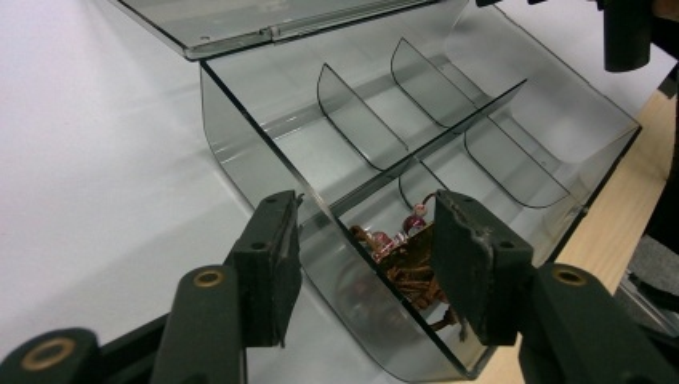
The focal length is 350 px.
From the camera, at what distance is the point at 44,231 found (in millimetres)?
114

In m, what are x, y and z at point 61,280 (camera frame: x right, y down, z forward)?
(-0.087, 0.028, 0.108)

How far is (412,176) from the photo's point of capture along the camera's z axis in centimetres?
16.9

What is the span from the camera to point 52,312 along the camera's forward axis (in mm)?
104

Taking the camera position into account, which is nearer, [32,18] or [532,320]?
[532,320]

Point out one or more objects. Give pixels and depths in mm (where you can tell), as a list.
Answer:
- dividers (357, 116): 161 mm
- reddish beaded trinket (405, 256)

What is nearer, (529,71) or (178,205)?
(178,205)

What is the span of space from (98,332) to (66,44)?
129mm

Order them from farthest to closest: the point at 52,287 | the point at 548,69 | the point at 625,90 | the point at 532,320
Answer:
1. the point at 625,90
2. the point at 548,69
3. the point at 52,287
4. the point at 532,320

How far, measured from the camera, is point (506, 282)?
2.69 inches

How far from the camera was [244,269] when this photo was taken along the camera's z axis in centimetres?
6.8

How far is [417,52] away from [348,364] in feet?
0.520

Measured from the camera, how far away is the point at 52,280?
0.353 ft

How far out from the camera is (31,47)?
0.148m

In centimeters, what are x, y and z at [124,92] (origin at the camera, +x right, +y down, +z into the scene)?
(-9.4, -4.4, 15.1)

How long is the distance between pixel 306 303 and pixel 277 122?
8.5 cm

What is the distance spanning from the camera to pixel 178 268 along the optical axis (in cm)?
12.1

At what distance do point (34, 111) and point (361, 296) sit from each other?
5.62 inches
